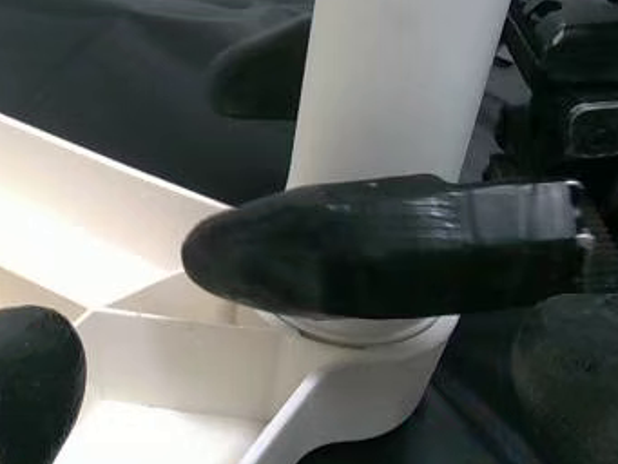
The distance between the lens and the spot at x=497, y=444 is 17.5 cm.
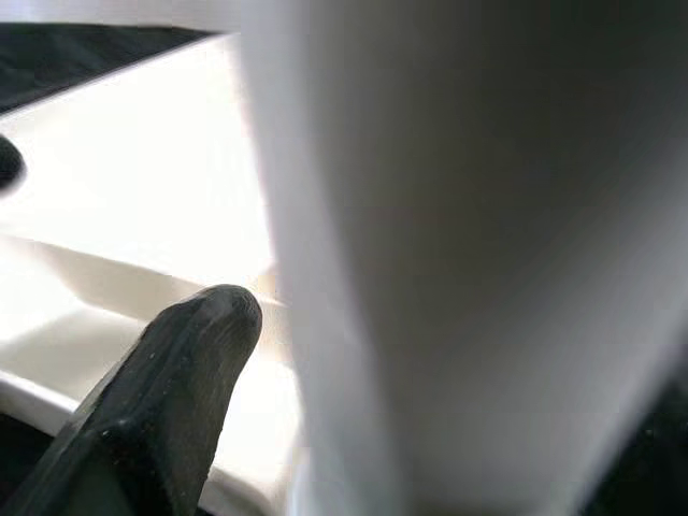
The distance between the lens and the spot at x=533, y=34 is 9.0 cm.
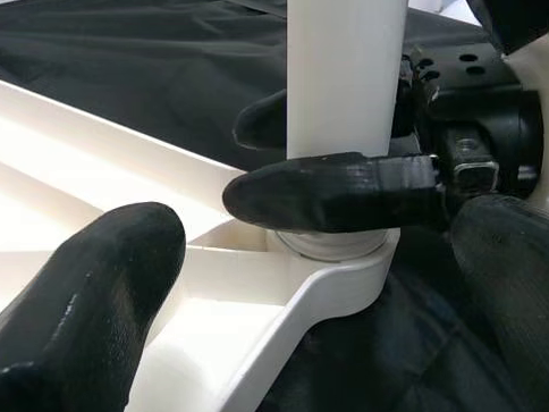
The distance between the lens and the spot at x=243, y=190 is 14.5 cm.
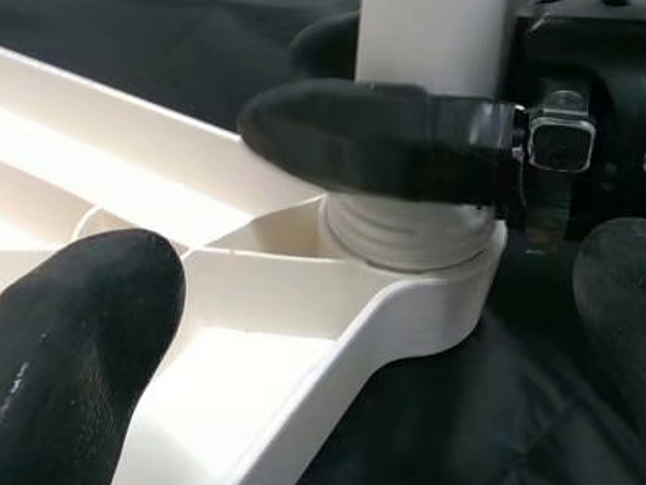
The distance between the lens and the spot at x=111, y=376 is 7.6 cm.
